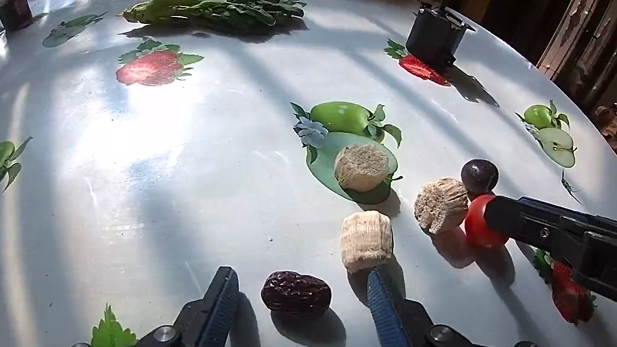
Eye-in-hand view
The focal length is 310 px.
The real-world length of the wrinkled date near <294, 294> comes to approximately 2.6 centimeters.
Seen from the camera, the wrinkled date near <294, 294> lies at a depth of 10.9 centimeters.
